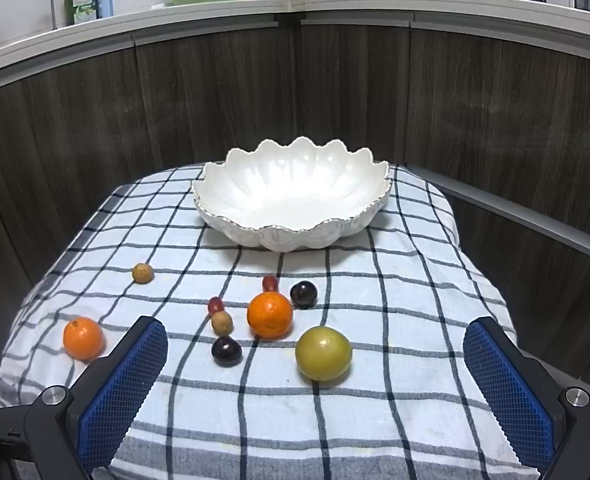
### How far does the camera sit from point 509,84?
51.8 cm

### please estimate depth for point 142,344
9.4 cm

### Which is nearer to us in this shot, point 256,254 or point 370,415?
Point 370,415

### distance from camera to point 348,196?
55.8 cm

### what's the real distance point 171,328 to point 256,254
15.6 cm

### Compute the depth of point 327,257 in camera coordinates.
45.4 cm

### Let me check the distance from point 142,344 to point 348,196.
49.0 cm

